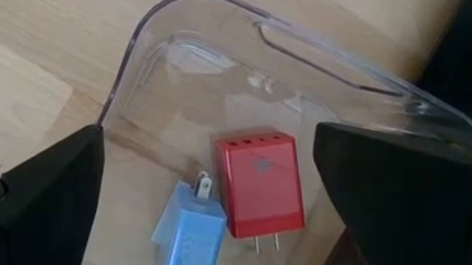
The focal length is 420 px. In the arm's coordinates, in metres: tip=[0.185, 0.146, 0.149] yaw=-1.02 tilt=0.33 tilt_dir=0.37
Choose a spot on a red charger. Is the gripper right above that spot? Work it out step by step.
Red charger: pixel (257, 182)
Where the gripper would land: (177, 91)
Gap right in the image ≈ 0.048 m
Gap up in the image ≈ -0.054 m
Image right, in the arm's axes = (cos(yaw), sin(yaw)) = (cos(-1.02), sin(-1.02)) = (0.523, -0.852)
Image up, in the arm's axes = (-sin(yaw), cos(yaw)) = (0.852, 0.523)
Move = gap right * image right + gap up * image up = 0.048 * (0.523, -0.852) + (-0.054) * (0.852, 0.523) = (-0.021, -0.069) m
New position = tip + move = (0.185, 0.146) + (-0.021, -0.069) = (0.164, 0.077) m
Length of the move = sqrt((-0.021)^2 + (-0.069)^2) = 0.072 m
Lined up (within 0.02 m)? 0.072 >= 0.02, so no
